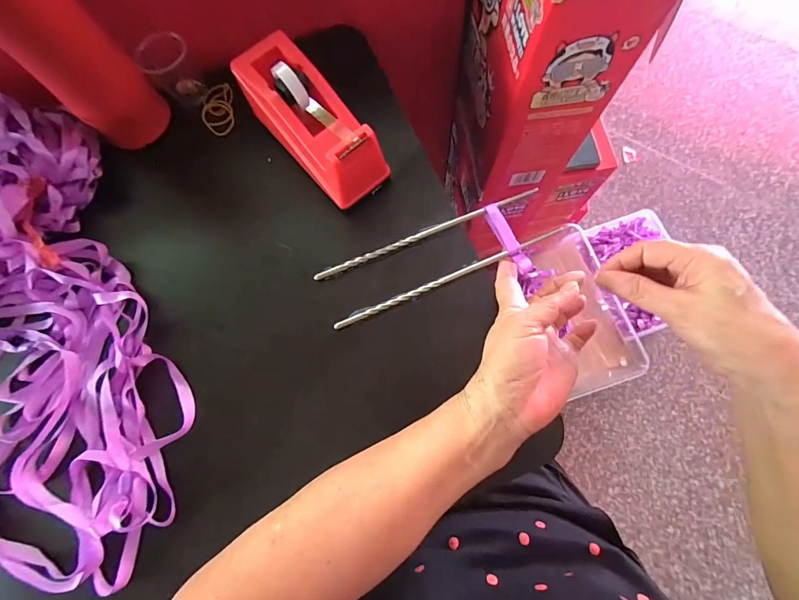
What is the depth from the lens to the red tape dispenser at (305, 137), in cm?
32.7
